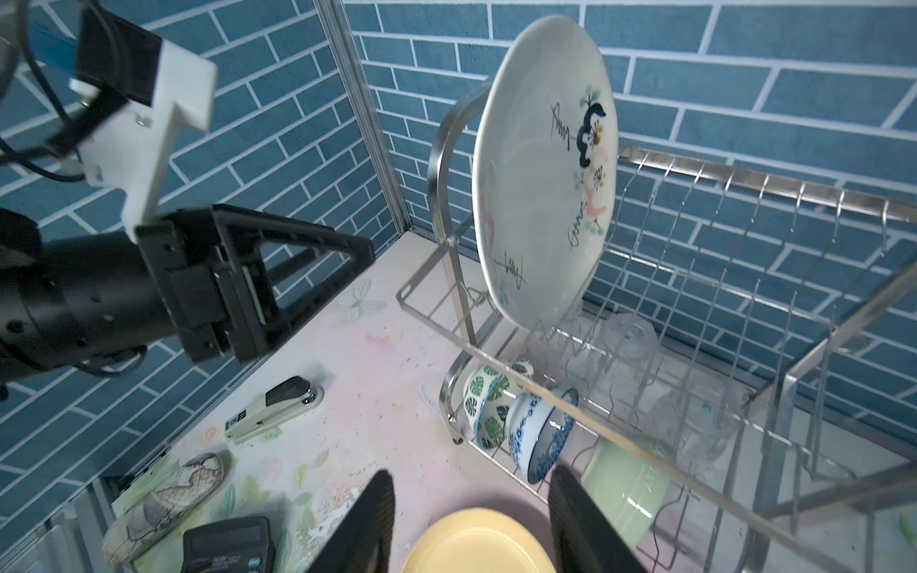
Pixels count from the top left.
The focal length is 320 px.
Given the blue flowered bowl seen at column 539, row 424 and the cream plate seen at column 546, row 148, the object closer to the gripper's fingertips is the cream plate.
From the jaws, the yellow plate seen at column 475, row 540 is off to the right as seen in the photo.
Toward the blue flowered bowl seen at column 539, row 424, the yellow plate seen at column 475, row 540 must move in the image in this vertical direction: up.
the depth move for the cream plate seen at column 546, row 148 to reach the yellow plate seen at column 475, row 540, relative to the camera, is farther
